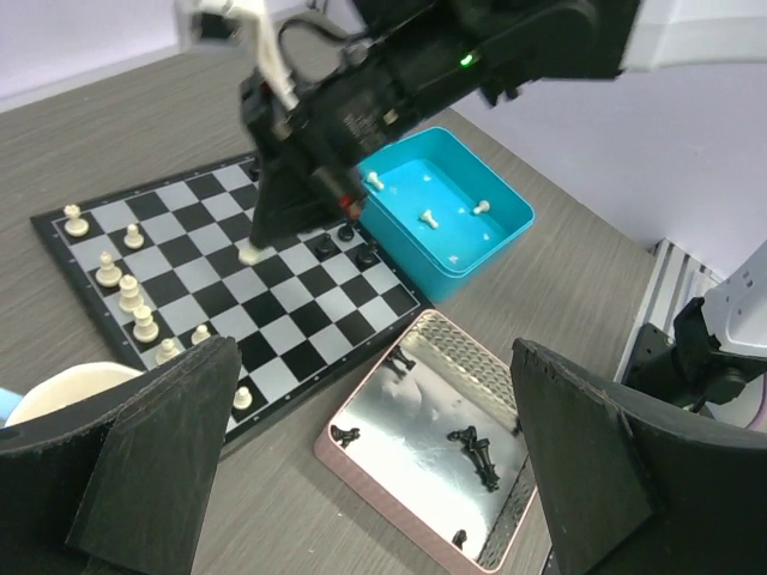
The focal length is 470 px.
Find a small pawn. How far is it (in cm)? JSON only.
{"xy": [76, 227], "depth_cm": 42.4}
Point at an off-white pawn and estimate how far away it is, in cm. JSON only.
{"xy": [145, 330], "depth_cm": 38.7}
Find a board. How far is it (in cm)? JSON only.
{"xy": [307, 314], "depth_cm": 45.8}
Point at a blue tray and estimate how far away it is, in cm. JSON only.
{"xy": [427, 170], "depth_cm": 65.9}
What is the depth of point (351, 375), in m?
0.454
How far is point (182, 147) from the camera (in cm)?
54.3
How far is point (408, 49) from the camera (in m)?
0.268
